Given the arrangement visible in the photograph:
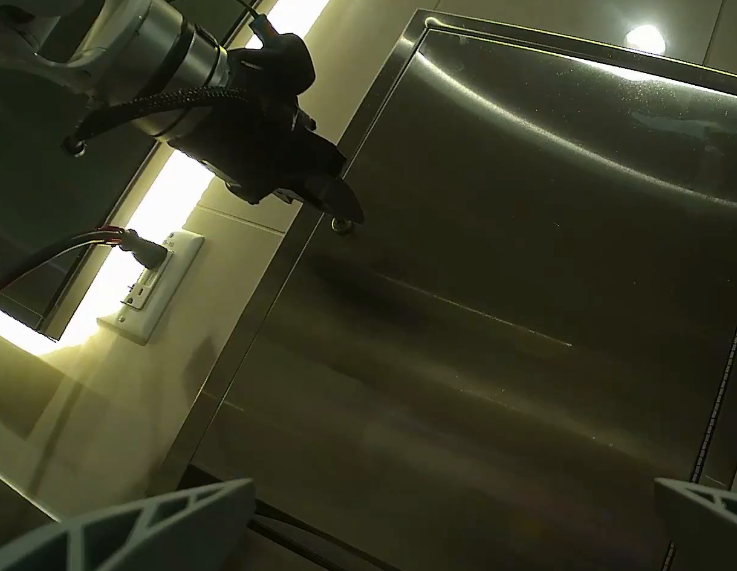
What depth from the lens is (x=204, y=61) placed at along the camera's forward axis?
37.9cm

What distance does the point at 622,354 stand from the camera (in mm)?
442

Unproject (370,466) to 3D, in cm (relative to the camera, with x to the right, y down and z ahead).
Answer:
(-0.1, 14.6, 46.9)

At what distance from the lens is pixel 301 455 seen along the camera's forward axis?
0.490 meters

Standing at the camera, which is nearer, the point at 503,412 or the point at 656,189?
the point at 503,412

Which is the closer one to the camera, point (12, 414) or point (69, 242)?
point (69, 242)

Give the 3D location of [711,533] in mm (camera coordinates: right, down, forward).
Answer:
(54, 39, 83)

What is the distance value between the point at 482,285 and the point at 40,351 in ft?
1.512

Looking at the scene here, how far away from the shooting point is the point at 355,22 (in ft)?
2.261

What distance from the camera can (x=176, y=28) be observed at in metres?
0.365

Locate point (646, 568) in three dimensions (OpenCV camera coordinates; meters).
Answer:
(0.195, 0.203, 0.376)

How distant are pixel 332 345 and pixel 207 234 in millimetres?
195

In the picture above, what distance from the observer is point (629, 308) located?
45.5 cm

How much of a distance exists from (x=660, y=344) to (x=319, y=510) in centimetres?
30.6

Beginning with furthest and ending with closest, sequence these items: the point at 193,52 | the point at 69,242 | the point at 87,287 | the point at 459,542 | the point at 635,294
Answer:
the point at 87,287
the point at 69,242
the point at 635,294
the point at 459,542
the point at 193,52

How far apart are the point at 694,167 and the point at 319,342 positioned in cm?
37.0

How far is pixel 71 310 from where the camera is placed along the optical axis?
582 mm

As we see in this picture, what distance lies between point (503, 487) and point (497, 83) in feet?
1.293

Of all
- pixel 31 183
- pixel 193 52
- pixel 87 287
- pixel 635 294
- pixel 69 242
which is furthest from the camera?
pixel 31 183

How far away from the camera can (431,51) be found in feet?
2.066

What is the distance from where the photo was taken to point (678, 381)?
420mm

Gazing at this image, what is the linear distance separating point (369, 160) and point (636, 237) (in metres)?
0.267

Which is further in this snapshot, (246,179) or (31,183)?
(31,183)
